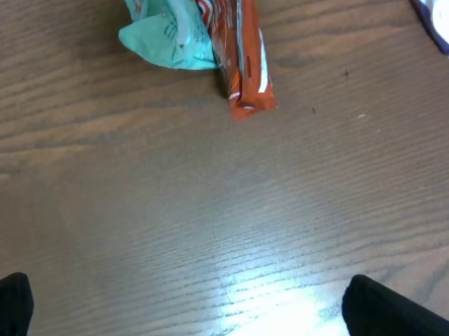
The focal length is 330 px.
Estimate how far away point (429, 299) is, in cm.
26.7
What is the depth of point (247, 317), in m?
0.275
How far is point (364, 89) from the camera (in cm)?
25.9
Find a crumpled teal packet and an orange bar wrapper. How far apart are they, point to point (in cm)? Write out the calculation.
Crumpled teal packet: pixel (168, 34), depth ~ 22.5 cm
Orange bar wrapper: pixel (247, 55), depth ~ 22.9 cm
Offset in the image plane ~ 5.6 cm
Depth offset = 22.9 - 22.5 = 0.4 cm
Straight-line distance = sqrt(offset in the image plane**2 + depth offset**2) = sqrt(5.6**2 + 0.4**2) = 5.6 cm
